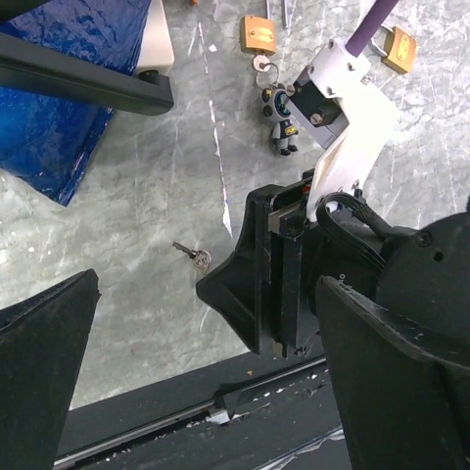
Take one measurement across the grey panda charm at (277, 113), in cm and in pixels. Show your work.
Real size ≈ 5.9 cm
Edge pixels: (269, 85), (290, 154)
Apparent size = √((290 - 269)² + (154 - 85)²) = 72 px
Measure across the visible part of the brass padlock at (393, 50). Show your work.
Real size ≈ 3.8 cm
Edge pixels: (385, 64), (405, 33)
Apparent size = √((405 - 385)² + (64 - 33)²) = 37 px
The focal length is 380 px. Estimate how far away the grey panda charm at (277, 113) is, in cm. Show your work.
Depth = focal length · real size / apparent size = 380 · 5.9 / 72 = 31.1 cm
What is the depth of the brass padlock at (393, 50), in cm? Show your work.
Depth = focal length · real size / apparent size = 380 · 3.8 / 37 = 39.0 cm
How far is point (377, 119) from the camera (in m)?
0.185
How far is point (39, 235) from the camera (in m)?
0.261
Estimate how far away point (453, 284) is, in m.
0.101
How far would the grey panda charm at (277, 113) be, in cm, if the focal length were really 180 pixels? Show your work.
Depth = focal length · real size / apparent size = 180 · 5.9 / 72 = 14.8 cm
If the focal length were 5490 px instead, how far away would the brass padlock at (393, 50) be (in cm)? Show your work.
Depth = focal length · real size / apparent size = 5490 · 3.8 / 37 = 563.8 cm
